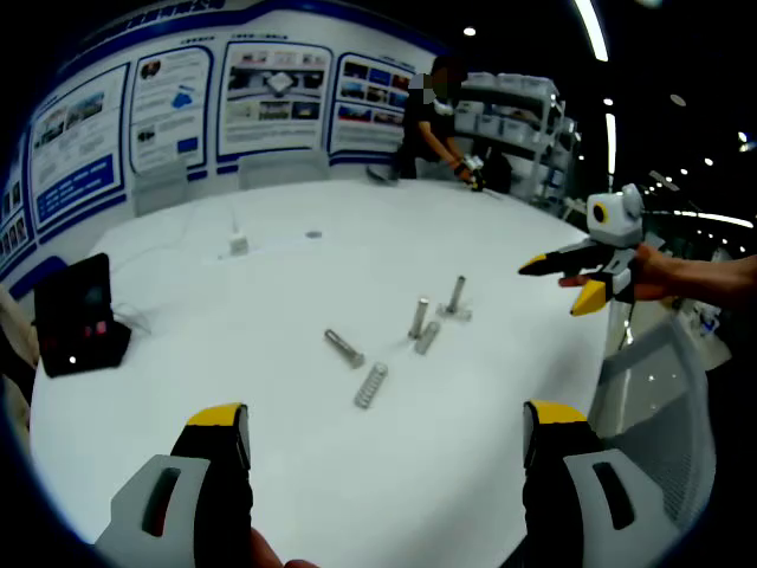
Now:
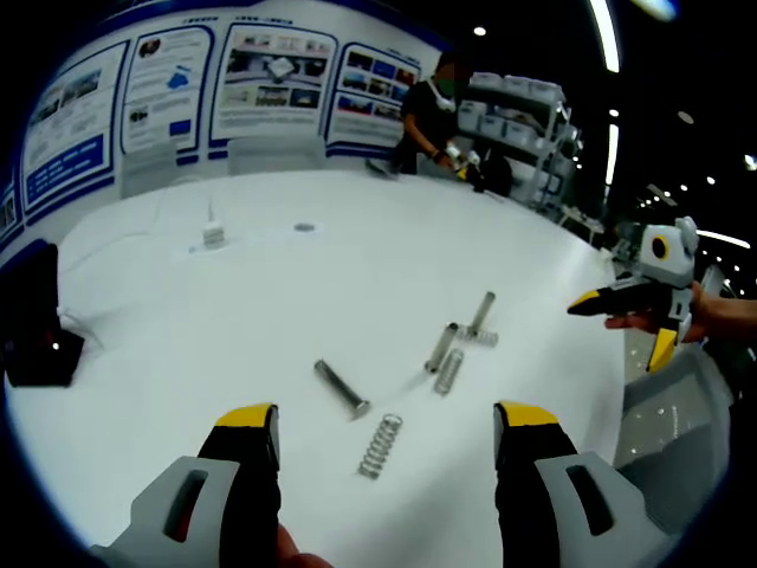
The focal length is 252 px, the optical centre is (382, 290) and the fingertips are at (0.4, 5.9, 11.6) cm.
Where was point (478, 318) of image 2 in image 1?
[454, 299]
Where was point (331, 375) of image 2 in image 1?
[337, 339]
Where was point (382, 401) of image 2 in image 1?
[374, 356]
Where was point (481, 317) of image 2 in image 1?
[457, 297]
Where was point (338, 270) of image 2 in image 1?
[344, 266]
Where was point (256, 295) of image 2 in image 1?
[278, 288]
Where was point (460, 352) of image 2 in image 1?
[437, 324]
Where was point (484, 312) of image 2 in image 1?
[458, 293]
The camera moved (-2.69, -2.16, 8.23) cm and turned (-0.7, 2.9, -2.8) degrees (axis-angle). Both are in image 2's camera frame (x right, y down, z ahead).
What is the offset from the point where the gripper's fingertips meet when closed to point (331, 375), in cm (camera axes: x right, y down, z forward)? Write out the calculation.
In image 1: (337, 339)
Lens distortion: too large to triangulate
Depth by eye ≈ 19.6 cm
Right of the camera ≈ -4.2 cm
Down from the camera ≈ 7.1 cm
Offset = (right, down, depth) - fingertips = (-4.2, 7.1, 19.6) - (0.4, 5.9, 11.6) = (-4.6, 1.2, 8.0) cm
Between the fingers? no
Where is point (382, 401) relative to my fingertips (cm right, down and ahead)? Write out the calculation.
In image 1: (374, 356)
Lens distortion: too large to triangulate
Depth by eye ≈ 19.7 cm
Right of the camera ≈ 0.0 cm
Down from the camera ≈ 9.4 cm
Offset = (right, down, depth) - fingertips = (0.0, 9.4, 19.7) - (0.4, 5.9, 11.6) = (-0.4, 3.5, 8.1) cm
Between the fingers? no
